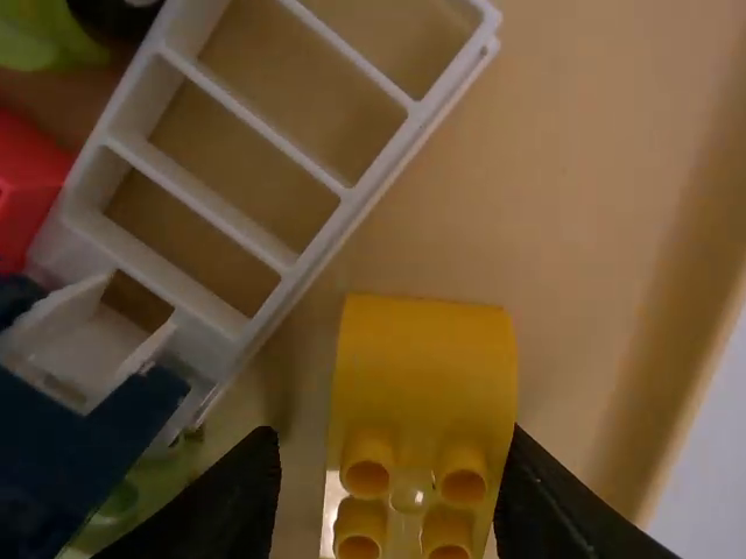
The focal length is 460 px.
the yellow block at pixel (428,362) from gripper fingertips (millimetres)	29
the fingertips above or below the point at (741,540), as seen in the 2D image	above
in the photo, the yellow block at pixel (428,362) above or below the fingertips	above
